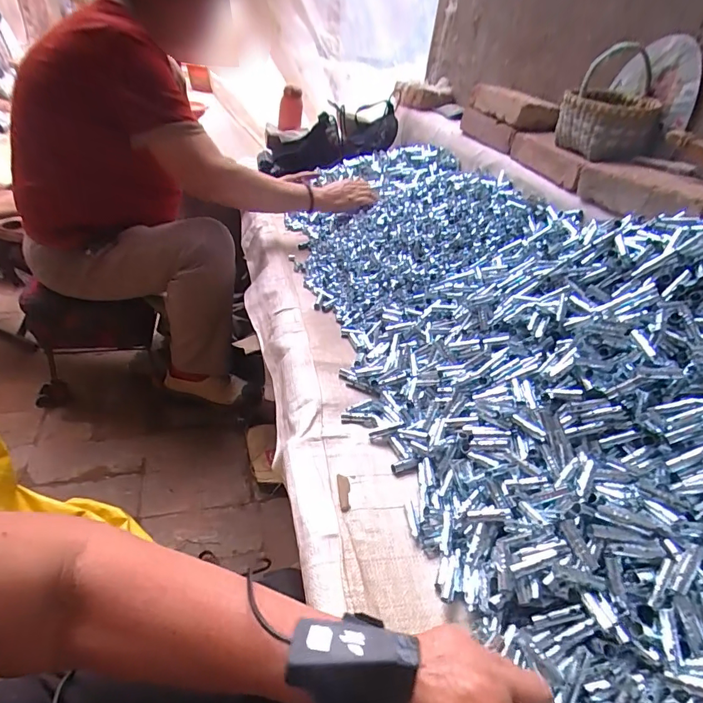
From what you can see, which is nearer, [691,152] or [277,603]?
[277,603]

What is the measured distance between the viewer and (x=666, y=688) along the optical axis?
300mm

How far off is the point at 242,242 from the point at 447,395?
724 mm

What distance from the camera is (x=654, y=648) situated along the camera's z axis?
1.056 ft

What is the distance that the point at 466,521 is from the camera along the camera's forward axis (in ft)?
1.404

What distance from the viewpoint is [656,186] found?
64.8cm

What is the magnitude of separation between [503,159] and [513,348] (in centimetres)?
62.7

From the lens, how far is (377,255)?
2.697 feet

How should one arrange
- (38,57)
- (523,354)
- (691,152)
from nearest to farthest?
(523,354) → (691,152) → (38,57)

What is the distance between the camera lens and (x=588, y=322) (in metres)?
0.509

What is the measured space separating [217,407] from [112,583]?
33.90 inches

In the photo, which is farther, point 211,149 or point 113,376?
point 113,376

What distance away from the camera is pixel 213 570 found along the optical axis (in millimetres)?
317

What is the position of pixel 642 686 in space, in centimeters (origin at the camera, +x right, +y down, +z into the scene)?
(19.9, 23.0, 30.5)

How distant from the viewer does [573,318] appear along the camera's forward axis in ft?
1.794

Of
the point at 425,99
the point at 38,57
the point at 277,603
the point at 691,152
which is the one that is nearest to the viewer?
the point at 277,603

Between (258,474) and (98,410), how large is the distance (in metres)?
0.450

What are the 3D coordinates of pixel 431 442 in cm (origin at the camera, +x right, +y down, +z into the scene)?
(9.1, 10.4, 50.8)

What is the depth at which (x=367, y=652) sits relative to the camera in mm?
243

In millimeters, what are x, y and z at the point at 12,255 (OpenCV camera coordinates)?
(-829, -235, 1088)

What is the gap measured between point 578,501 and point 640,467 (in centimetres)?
8.6

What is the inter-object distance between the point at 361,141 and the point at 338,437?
107.0 cm
